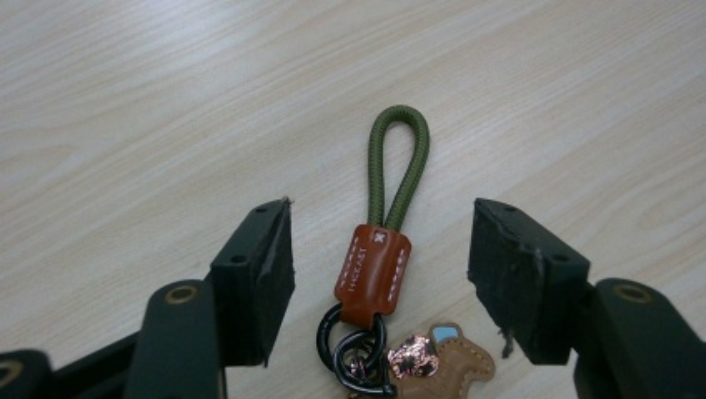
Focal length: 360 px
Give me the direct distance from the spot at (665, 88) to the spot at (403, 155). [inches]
5.5 in
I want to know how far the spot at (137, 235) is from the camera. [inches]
6.5 in
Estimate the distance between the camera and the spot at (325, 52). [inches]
7.8 in
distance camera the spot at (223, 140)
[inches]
7.1 in
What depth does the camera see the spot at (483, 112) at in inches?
7.1 in
